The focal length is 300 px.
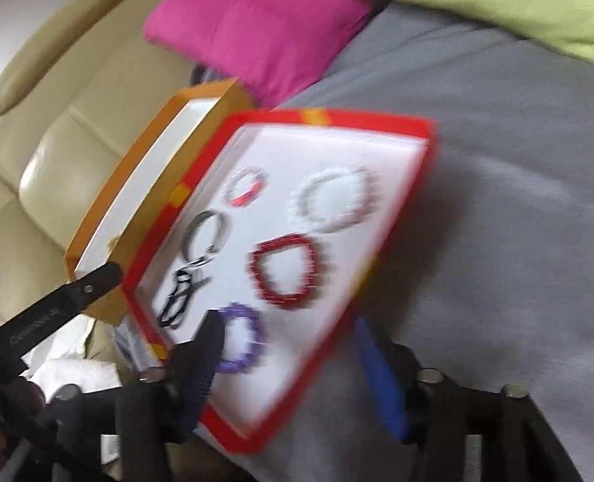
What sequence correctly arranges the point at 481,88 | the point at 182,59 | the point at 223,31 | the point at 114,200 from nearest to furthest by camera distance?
the point at 481,88 → the point at 223,31 → the point at 114,200 → the point at 182,59

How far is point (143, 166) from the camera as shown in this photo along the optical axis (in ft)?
1.415

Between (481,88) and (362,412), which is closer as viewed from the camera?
(362,412)

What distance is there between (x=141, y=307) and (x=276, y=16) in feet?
1.378

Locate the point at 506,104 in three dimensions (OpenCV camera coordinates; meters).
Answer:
(0.190, -0.122, 0.205)

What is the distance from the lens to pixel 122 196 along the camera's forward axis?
421 millimetres

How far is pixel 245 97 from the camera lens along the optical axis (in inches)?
14.67

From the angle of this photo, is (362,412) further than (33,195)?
No

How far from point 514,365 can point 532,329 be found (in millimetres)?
23

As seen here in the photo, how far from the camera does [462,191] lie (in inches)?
7.61

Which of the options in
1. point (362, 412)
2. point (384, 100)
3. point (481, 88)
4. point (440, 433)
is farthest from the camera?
point (384, 100)

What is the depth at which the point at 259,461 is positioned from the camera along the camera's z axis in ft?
0.551

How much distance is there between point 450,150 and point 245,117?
0.248 meters

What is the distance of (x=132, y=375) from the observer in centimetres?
33.5

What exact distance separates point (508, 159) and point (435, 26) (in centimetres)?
25.2

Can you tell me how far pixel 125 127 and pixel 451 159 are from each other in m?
0.537

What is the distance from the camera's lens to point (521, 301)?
0.461ft

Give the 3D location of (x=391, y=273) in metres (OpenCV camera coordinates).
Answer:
(0.062, 0.021, 0.191)

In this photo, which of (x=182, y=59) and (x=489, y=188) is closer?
(x=489, y=188)

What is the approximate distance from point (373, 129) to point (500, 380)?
0.212m

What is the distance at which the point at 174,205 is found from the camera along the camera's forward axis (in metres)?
0.351

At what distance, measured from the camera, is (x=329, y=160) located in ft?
0.874

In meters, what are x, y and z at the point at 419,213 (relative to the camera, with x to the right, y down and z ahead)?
(0.086, -0.019, 0.202)
